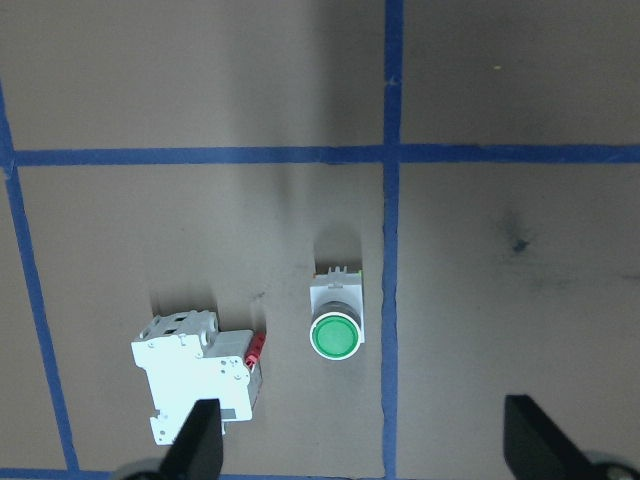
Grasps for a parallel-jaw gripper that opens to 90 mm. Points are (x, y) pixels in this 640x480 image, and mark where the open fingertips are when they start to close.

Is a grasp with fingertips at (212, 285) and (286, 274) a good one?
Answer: No

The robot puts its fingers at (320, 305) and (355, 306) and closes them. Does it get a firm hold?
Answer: No

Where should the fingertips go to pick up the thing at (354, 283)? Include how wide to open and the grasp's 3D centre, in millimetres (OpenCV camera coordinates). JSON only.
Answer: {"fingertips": [[294, 308], [382, 304]], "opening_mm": 52, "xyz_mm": [7, 41, 272]}

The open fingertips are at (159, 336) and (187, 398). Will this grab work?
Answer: No

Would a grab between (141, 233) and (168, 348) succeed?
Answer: No

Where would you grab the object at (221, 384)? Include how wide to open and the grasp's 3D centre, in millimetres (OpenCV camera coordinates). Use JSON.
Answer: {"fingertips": [[178, 305], [206, 411]], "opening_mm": 77, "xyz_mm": [-85, 79, 297]}

